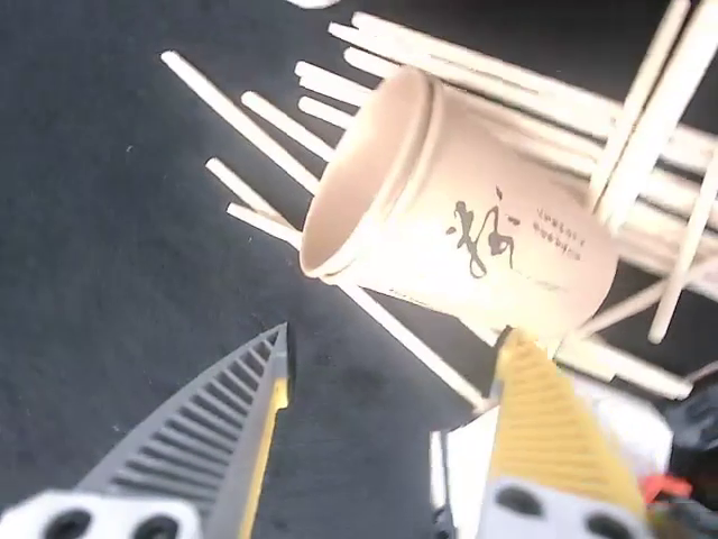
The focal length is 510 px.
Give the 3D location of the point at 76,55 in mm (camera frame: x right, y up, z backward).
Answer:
(-110, 85, -210)

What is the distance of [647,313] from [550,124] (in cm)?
9.6

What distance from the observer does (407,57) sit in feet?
0.653

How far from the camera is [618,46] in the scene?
19.2 cm

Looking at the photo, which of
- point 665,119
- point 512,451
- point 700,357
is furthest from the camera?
point 700,357

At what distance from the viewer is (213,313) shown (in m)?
0.242

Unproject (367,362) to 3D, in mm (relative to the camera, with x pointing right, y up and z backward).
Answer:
(10, -48, -244)

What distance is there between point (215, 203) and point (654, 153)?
18.1 cm

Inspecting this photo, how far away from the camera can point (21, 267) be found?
0.243 meters

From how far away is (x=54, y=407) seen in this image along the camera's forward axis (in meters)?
0.267

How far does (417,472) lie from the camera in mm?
263

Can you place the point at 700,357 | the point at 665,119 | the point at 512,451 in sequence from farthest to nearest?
the point at 700,357, the point at 665,119, the point at 512,451

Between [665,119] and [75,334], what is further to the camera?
[75,334]

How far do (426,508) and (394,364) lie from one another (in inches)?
3.46

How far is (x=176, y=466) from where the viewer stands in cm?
8.4

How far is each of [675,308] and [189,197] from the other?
219 mm

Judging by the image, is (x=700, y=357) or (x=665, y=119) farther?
(x=700, y=357)

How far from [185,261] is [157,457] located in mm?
159

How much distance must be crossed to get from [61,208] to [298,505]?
19.1 centimetres

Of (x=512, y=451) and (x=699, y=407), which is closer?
(x=512, y=451)

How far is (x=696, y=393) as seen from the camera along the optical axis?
0.778ft

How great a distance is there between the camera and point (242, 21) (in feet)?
0.661

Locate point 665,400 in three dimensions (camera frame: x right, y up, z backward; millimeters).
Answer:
(150, -64, -240)
